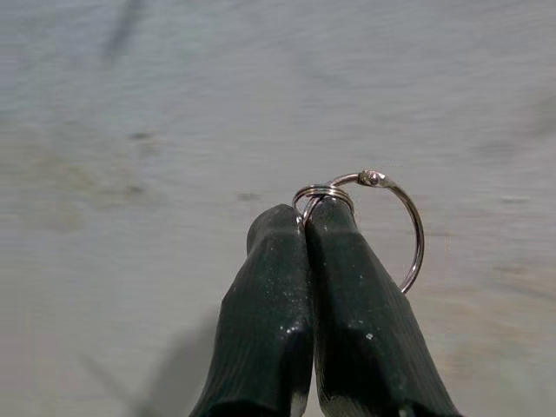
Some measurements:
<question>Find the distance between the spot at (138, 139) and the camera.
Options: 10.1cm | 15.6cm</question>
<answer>15.6cm</answer>
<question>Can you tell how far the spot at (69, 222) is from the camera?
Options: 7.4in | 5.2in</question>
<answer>7.4in</answer>
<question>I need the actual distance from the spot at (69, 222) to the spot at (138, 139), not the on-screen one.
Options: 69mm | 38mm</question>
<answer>69mm</answer>
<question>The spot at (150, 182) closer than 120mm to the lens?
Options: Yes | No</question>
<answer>No</answer>
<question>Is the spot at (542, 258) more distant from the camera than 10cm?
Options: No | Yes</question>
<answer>Yes</answer>
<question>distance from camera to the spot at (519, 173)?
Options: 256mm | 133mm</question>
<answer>133mm</answer>
